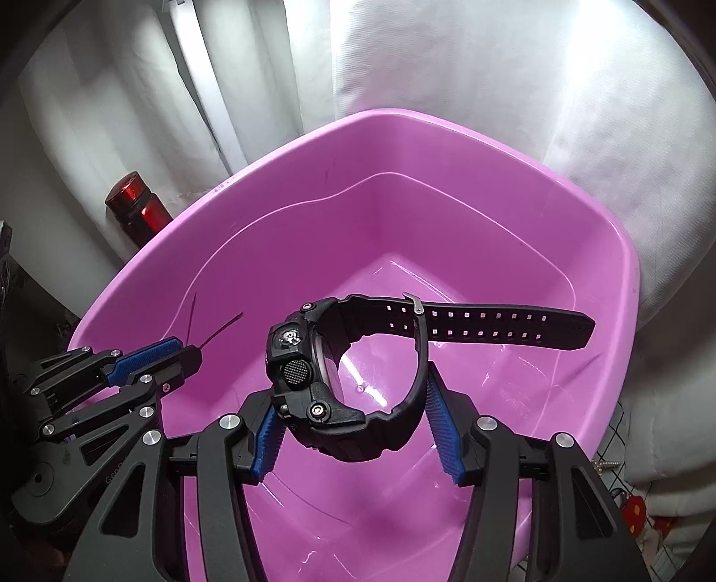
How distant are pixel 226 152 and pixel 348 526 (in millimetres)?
457

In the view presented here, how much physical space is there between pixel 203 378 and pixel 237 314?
7.9cm

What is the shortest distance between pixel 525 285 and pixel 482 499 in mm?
204

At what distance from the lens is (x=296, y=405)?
0.274 feet

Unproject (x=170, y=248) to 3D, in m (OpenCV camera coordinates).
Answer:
(-0.126, -0.038, 0.152)

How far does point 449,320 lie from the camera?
4.34 inches

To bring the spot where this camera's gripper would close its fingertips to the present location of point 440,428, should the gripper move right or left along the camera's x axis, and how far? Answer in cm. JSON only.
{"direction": "right", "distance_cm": 2.6}

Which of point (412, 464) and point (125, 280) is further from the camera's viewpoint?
point (412, 464)

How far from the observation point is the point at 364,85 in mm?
176

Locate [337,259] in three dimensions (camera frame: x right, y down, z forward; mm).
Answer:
(-23, -47, 283)

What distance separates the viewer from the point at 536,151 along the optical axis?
0.562 ft

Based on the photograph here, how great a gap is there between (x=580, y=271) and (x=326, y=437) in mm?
193

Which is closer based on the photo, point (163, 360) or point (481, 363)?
point (163, 360)

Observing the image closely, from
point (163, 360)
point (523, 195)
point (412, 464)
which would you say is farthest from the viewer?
point (412, 464)

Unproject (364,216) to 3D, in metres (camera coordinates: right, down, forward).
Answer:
(0.005, -0.089, 0.268)

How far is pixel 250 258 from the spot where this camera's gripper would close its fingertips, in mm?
140

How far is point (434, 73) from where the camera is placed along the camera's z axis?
0.165 metres

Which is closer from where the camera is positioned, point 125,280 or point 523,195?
point 125,280

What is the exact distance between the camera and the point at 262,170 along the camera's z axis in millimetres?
170

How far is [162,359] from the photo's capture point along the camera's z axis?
11.4cm

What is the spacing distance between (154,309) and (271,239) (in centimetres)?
10.9

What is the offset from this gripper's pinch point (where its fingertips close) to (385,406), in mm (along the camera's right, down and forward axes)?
(23, 58, 117)

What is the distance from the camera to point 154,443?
0.189ft

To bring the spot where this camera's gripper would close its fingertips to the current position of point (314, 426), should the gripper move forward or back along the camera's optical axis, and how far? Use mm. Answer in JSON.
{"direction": "back", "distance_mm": 50}

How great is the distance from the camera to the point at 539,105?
0.143 meters

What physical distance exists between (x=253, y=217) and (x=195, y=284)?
2.64 inches

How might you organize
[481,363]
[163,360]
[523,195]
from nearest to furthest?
[163,360] < [523,195] < [481,363]
